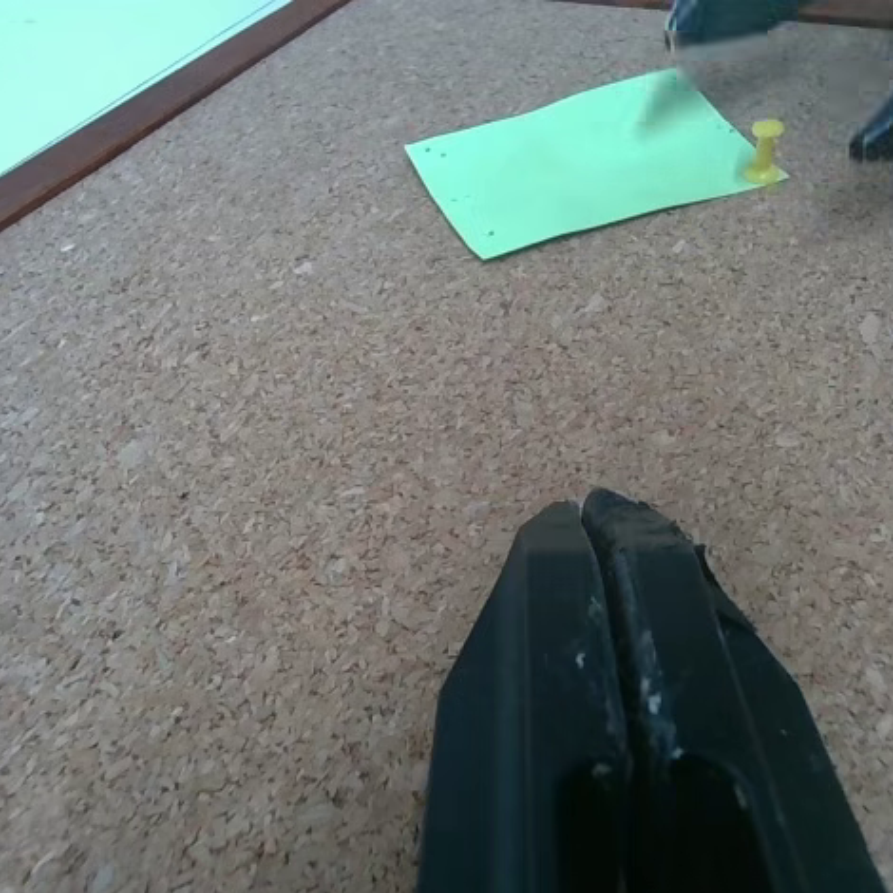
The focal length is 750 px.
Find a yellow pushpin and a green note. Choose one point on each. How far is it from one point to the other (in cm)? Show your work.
Yellow pushpin: at (762, 171), depth ≈ 17.0 cm
Green note: at (624, 151), depth ≈ 17.9 cm
Difference across the image ≈ 3.1 cm
Depth difference = 17.9 - 17.0 = 0.9 cm
Straight-line distance = √(difference across the image² + depth difference²) = √(3.1² + 0.9²) = 3.2 cm
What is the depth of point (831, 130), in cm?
18.2
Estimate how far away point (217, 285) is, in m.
0.153
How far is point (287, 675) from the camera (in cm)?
9.7
